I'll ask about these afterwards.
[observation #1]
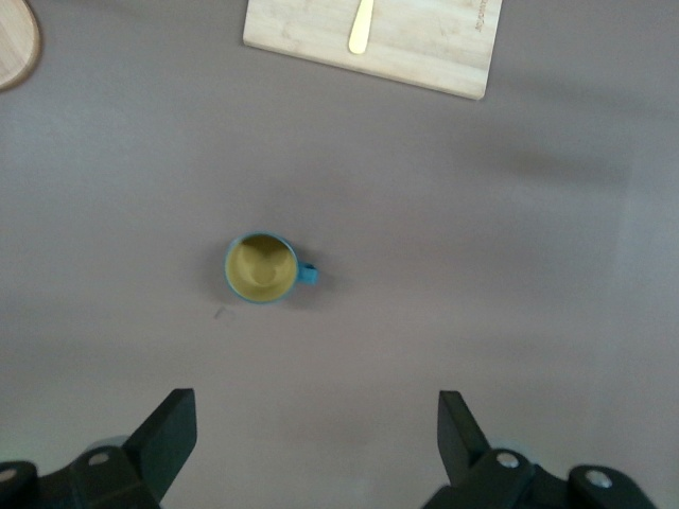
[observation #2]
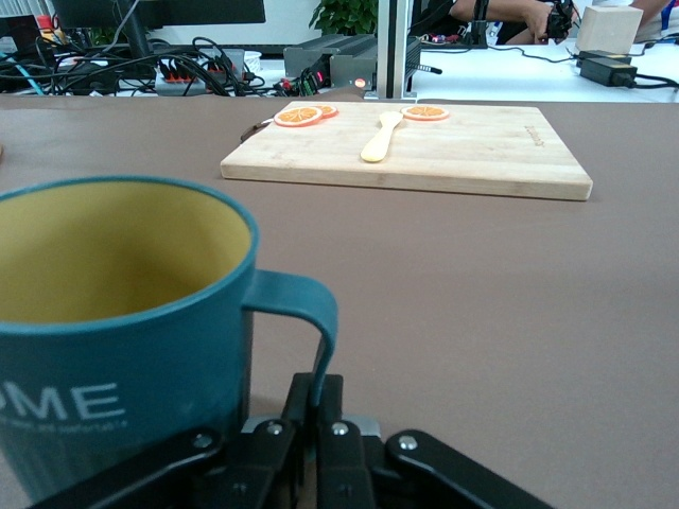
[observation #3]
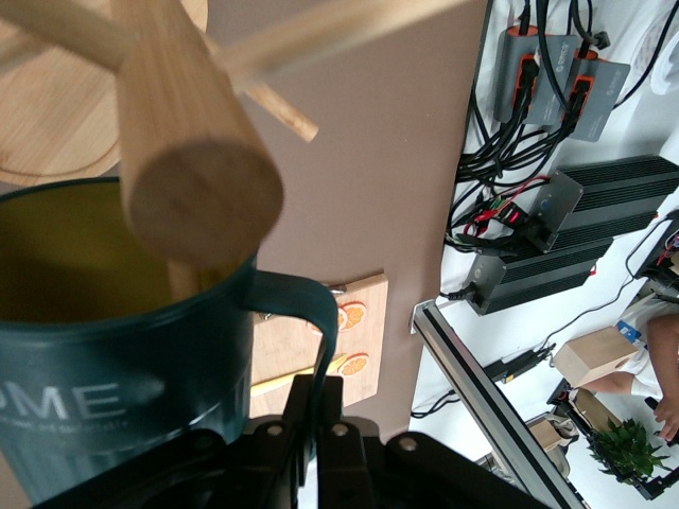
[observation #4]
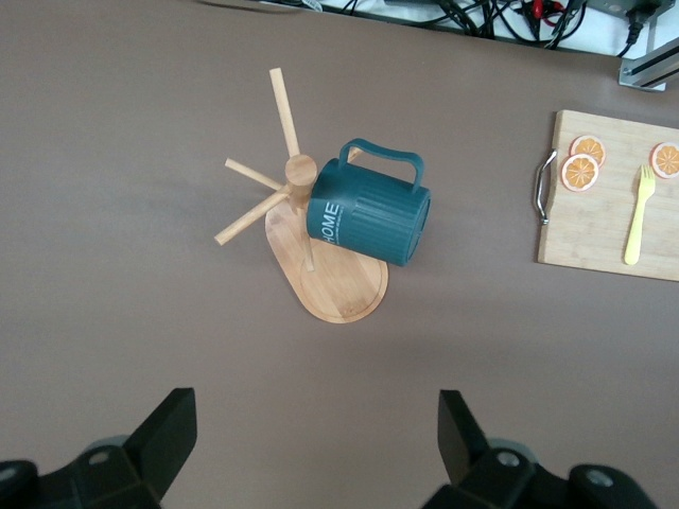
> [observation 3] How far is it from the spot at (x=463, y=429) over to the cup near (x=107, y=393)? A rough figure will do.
The cup near (x=107, y=393) lies at a distance from the spot at (x=463, y=429) of about 1371 millimeters.
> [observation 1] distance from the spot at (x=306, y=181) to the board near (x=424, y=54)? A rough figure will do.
Going straight from the spot at (x=306, y=181) to the board near (x=424, y=54) covers 233 millimeters.
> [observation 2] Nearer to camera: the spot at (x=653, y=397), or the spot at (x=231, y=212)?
Looking at the spot at (x=653, y=397) and the spot at (x=231, y=212), the camera sits closer to the spot at (x=231, y=212).
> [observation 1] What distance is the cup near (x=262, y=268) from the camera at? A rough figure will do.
The z-distance from the camera to the cup near (x=262, y=268) is 552 millimeters.
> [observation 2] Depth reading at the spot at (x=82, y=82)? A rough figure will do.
Measured from the camera, the spot at (x=82, y=82) is 762 millimeters away.
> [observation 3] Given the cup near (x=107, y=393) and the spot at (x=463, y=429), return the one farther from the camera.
Between the cup near (x=107, y=393) and the spot at (x=463, y=429), the more distant from the lens is the spot at (x=463, y=429).
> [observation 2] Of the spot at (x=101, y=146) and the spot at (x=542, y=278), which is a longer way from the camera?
Of the two, the spot at (x=101, y=146) and the spot at (x=542, y=278), the farther is the spot at (x=101, y=146).
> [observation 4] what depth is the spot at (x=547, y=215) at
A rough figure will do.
Seen from the camera, the spot at (x=547, y=215) lies at a depth of 628 millimeters.
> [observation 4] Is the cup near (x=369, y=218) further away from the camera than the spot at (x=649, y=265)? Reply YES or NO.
NO
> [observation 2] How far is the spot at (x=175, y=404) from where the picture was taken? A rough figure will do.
The range from the camera to the spot at (x=175, y=404) is 102 millimeters.
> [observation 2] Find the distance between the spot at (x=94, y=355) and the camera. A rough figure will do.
The distance between the camera and the spot at (x=94, y=355) comes out to 85 millimeters.
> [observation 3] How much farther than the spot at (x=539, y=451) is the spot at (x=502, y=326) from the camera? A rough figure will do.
From the camera, the spot at (x=502, y=326) is more distant than the spot at (x=539, y=451) by 375 millimeters.
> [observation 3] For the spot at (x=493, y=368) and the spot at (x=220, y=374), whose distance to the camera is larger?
Depth comparison of the spot at (x=493, y=368) and the spot at (x=220, y=374): the farther is the spot at (x=493, y=368).
